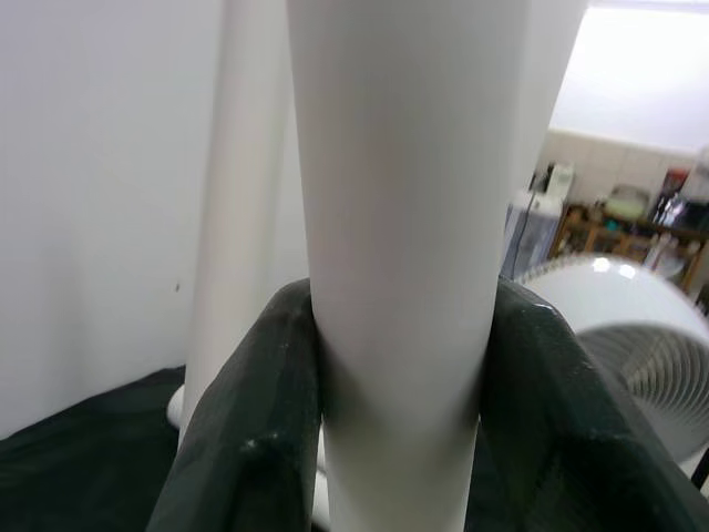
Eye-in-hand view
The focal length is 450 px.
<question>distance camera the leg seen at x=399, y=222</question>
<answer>Maybe 6.0 centimetres.</answer>
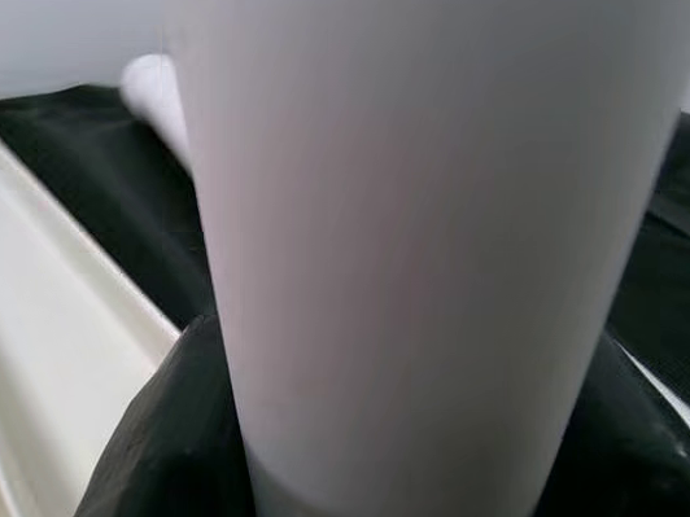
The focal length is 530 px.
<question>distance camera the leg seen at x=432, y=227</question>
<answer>Maybe 5.0 centimetres.</answer>
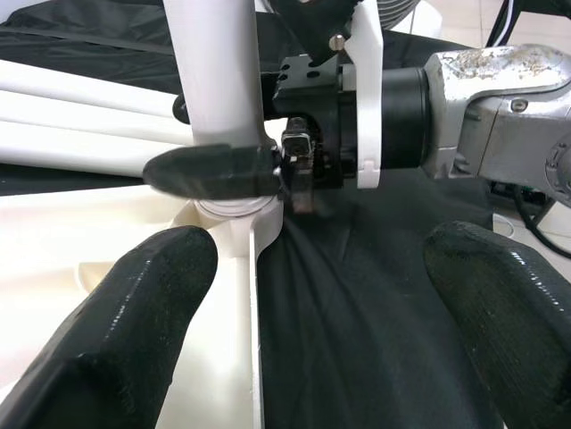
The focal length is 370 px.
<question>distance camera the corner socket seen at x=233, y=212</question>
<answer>Maybe 19.4 centimetres.</answer>
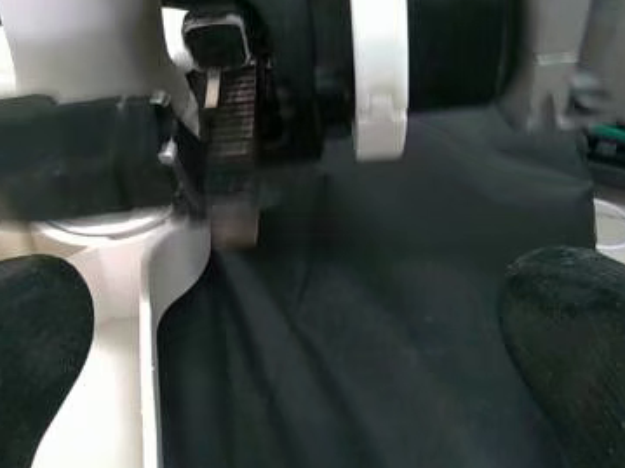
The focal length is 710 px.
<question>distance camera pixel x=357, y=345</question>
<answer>Maybe 20.9 centimetres.</answer>
